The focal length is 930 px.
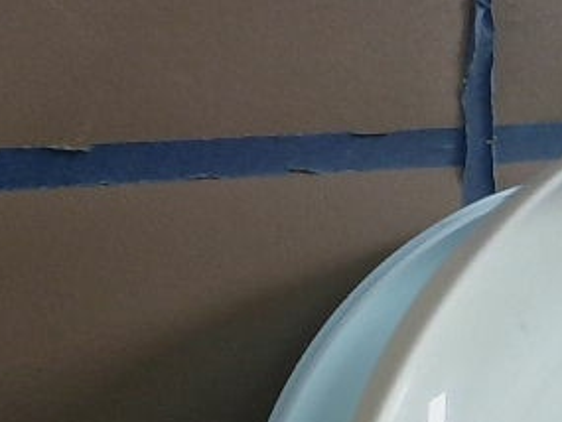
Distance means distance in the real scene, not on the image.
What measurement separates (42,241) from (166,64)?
0.050 metres

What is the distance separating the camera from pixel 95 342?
0.700 ft

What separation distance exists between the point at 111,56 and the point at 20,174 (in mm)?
34

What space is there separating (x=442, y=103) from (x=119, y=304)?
0.093 meters

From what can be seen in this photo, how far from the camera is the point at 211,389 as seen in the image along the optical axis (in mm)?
220

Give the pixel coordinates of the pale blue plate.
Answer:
(363, 348)

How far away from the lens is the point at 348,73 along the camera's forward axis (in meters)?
0.224

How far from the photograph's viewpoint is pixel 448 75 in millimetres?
231

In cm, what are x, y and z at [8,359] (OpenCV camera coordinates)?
(-6.1, 3.4, 20.9)

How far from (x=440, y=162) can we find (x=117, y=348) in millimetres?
90

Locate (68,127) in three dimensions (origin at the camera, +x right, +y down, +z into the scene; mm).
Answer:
(-48, -19, 209)

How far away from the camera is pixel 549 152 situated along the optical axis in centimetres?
23.8

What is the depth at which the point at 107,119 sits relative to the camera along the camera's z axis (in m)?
0.211

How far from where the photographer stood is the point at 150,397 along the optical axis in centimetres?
21.7

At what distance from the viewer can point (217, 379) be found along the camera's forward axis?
22.0 cm
